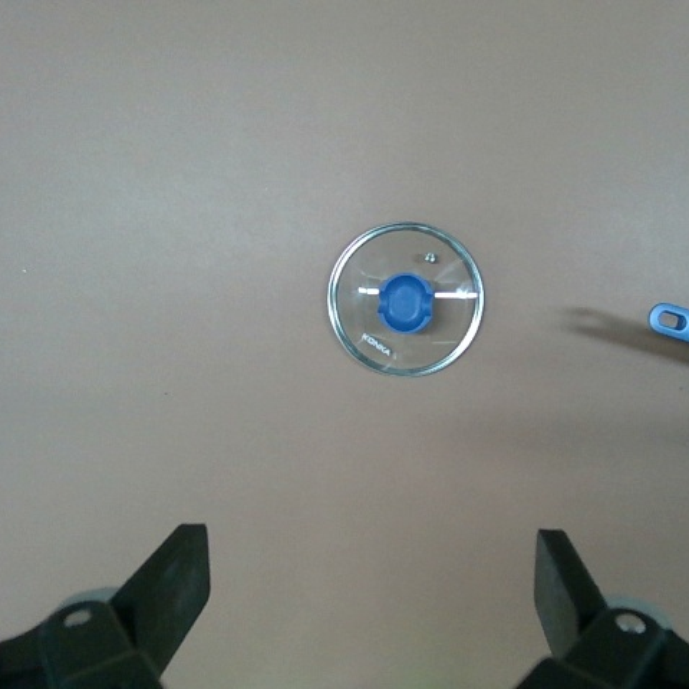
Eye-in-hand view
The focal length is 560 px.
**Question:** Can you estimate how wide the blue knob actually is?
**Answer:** 5.3 cm

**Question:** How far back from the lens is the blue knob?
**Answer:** 56.9 cm

